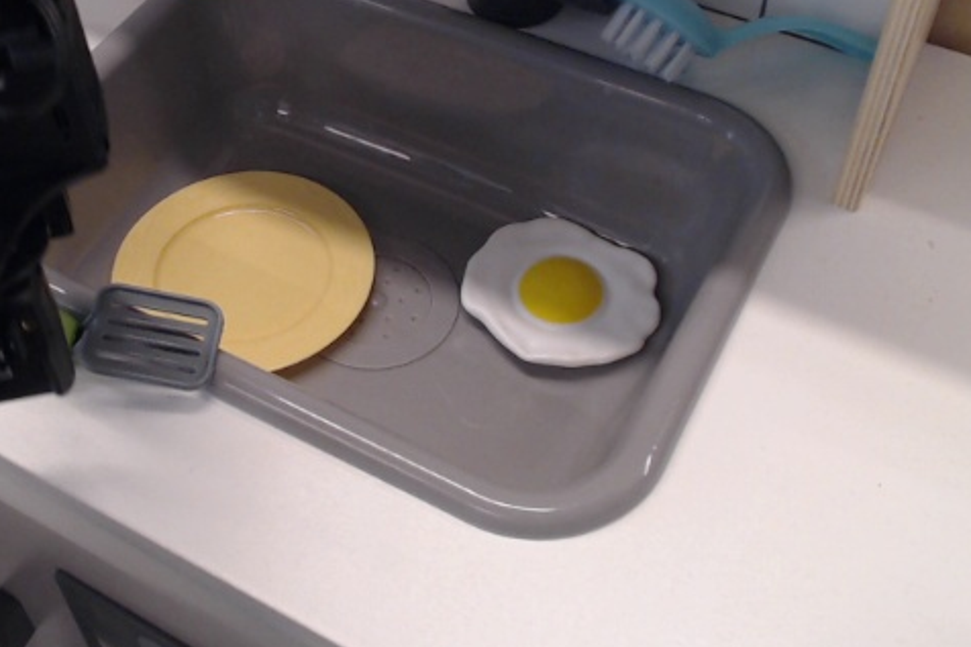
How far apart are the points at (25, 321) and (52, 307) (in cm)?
1.2
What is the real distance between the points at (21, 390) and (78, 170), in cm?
7.0
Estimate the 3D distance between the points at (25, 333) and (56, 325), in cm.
1.0
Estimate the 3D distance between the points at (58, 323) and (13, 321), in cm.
1.7
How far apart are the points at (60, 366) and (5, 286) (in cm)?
3.2
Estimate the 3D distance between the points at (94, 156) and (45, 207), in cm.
7.4
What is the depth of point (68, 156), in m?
0.298
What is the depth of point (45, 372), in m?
0.328
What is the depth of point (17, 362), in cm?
32.3
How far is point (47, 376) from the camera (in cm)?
32.9
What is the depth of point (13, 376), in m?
0.326
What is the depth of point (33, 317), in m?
0.297
